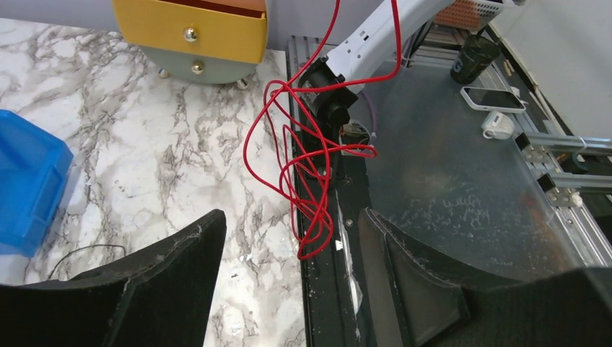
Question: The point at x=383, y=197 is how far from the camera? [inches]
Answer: 21.6 inches

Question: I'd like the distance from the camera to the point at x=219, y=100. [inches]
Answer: 23.8 inches

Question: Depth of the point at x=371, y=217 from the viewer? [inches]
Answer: 5.1 inches

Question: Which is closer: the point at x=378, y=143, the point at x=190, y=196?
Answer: the point at x=190, y=196

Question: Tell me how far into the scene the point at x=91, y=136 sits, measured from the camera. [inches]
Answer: 19.8 inches

